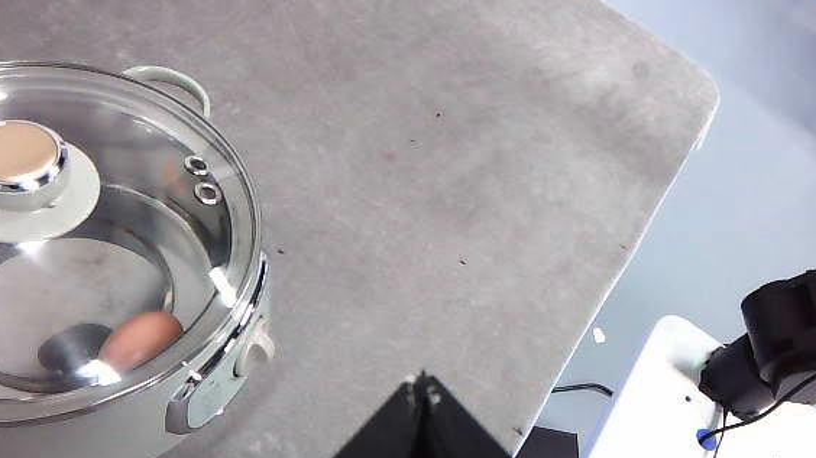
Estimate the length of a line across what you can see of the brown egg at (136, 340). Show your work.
Real span ≈ 5.1 cm
Opposite edges: (105, 363), (173, 315)
Span in pixels = √((173 - 105)² + (363 - 315)²) = 83 px
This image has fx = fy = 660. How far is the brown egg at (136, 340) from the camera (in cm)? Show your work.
Depth = focal length × real span / span in pixels = 660 × 5.1 / 83 = 40.6 cm
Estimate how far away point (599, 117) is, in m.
0.780
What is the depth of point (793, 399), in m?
0.520
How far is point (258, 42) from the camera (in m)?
0.683
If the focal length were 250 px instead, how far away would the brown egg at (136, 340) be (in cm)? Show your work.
Depth = focal length × real span / span in pixels = 250 × 5.1 / 83 = 15.4 cm
